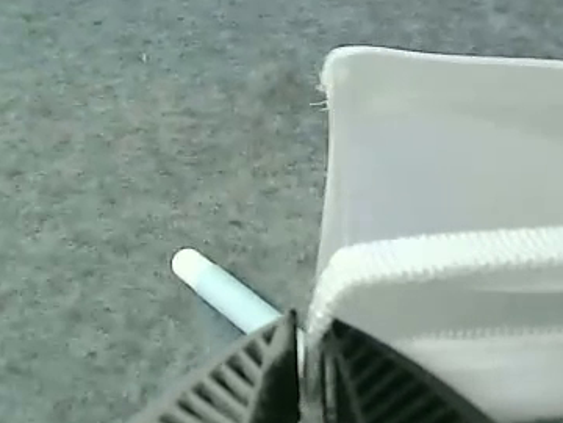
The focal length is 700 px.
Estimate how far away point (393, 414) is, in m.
0.10
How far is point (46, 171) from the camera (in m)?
0.30
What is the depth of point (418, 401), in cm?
10.2
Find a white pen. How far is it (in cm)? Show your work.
Location: (224, 293)
Edge pixels: (211, 306), (234, 276)
Apparent span = sqrt((234 - 211)^2 + (306 - 276)^2) = 38 px
True span: about 1.3 cm
Distance from the camera = focal length * true span / apparent span = 700 * 1.3 / 38 = 23.9 cm
